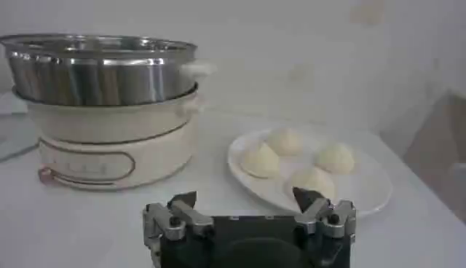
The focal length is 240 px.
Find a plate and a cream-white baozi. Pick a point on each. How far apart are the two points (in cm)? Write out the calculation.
Plate: at (365, 187), depth ≈ 43.2 cm
Cream-white baozi: at (259, 161), depth ≈ 46.7 cm
Offset across the image ≈ 19.6 cm
Depth offset = 46.7 - 43.2 = 3.5 cm
Distance = sqrt(offset across the image^2 + depth offset^2) = sqrt(19.6^2 + 3.5^2) = 19.9 cm
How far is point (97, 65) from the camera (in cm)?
29.5
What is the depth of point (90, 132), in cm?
33.5
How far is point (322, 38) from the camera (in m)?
0.653
